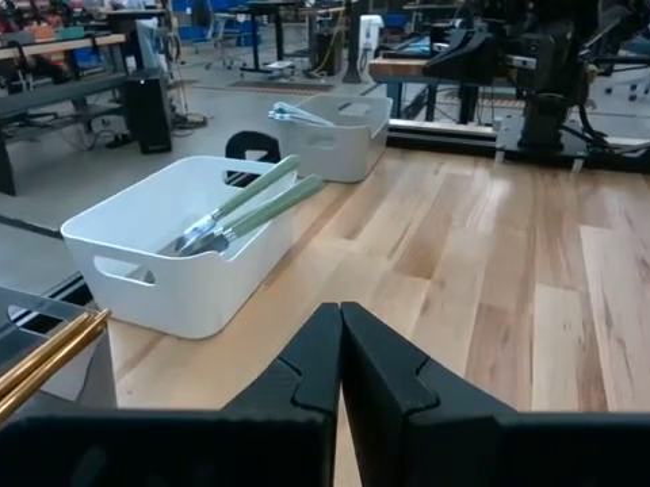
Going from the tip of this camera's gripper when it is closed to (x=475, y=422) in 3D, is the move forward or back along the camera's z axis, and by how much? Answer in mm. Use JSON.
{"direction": "back", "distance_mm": 66}

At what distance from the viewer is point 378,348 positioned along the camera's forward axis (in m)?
0.079

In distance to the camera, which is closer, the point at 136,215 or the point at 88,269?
the point at 88,269

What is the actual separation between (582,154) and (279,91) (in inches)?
193.27

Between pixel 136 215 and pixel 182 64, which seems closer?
pixel 136 215

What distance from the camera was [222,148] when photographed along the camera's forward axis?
343.9 centimetres

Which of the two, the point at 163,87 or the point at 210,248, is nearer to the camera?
the point at 210,248

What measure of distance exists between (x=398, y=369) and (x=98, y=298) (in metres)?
0.340

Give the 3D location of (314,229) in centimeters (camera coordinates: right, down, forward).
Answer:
(-1.3, -1.6, 50.6)

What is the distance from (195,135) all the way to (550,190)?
3545 millimetres

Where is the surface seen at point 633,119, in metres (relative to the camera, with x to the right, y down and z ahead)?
(2.226, -0.898, 3.270)

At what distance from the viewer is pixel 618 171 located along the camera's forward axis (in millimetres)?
649

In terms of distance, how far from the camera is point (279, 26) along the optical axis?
220.94 inches

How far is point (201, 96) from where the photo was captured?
16.181ft

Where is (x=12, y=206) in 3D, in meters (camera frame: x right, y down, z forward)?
(-1.991, -0.238, 2.676)

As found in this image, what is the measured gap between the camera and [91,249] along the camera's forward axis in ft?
1.032

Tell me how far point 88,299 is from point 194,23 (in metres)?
6.137

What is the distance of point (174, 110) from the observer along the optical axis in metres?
4.053

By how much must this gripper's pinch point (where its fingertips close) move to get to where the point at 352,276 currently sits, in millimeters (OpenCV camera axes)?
(21, 12, 311)

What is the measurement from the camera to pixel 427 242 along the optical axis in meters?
0.475

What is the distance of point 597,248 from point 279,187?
1.094 feet

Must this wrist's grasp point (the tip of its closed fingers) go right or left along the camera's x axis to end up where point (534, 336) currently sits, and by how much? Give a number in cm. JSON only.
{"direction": "right", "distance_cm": 15.8}

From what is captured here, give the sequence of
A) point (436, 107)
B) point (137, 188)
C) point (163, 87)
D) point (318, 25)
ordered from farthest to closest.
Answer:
point (318, 25)
point (163, 87)
point (436, 107)
point (137, 188)

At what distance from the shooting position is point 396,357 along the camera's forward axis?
7.5 centimetres

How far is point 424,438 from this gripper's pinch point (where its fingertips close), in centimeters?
5.6

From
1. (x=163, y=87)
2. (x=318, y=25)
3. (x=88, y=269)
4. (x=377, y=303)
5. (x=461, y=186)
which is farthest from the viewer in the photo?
(x=318, y=25)

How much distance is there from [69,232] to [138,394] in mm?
145
